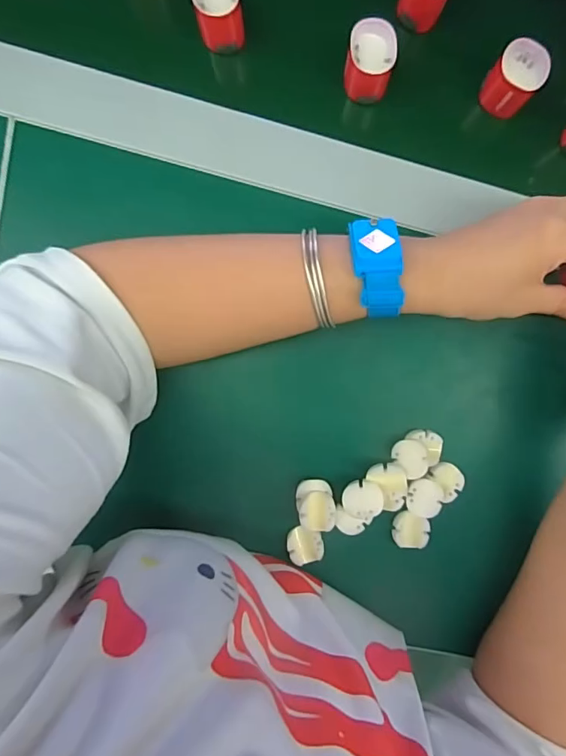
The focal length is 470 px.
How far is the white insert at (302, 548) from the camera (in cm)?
33.2
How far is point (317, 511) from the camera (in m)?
0.320
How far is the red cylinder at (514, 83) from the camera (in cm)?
30.1
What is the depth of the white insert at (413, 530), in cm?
33.7
